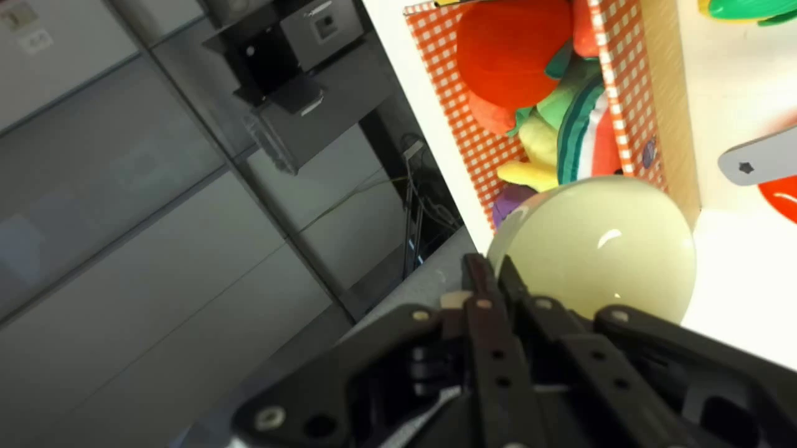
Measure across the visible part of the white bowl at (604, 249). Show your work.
Actual size ≈ 8.3 cm
Edges: (492, 241), (694, 251)
Size in the image = √((694 − 492)² + (251 − 241)²) = 202 px
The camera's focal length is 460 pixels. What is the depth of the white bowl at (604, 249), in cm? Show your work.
Depth = focal length × actual size / size in the image = 460 × 8.3 / 202 = 18.9 cm
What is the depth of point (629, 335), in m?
0.11
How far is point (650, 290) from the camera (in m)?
0.18
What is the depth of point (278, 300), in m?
3.09
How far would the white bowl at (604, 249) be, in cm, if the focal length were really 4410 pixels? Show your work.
Depth = focal length × actual size / size in the image = 4410 × 8.3 / 202 = 181.2 cm
